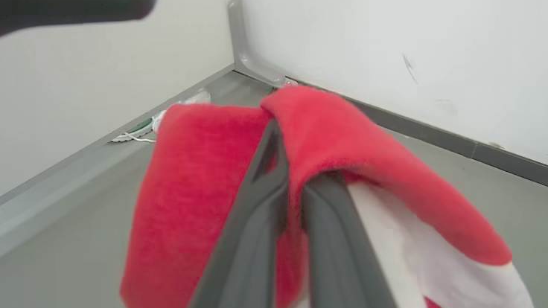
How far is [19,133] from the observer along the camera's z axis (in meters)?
0.637

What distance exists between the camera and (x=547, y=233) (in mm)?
630

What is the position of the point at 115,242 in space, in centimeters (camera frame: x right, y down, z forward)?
(-28.4, 15.8, 67.7)

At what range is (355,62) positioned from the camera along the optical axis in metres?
0.803

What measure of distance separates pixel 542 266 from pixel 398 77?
0.409m

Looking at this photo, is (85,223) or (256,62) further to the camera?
(256,62)

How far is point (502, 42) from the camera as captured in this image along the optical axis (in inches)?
23.24

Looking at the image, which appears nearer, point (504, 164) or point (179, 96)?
point (504, 164)

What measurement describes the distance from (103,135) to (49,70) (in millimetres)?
185

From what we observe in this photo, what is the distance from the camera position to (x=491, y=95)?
0.659 m

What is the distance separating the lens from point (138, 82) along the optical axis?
0.778 metres

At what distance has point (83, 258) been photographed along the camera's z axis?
2.148 ft

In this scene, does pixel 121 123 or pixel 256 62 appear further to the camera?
pixel 256 62

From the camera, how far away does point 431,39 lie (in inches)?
26.11

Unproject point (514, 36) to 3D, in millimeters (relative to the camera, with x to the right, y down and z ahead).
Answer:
(390, -189, 573)

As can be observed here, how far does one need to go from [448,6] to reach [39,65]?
2.325 ft

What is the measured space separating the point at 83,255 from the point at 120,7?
679 mm
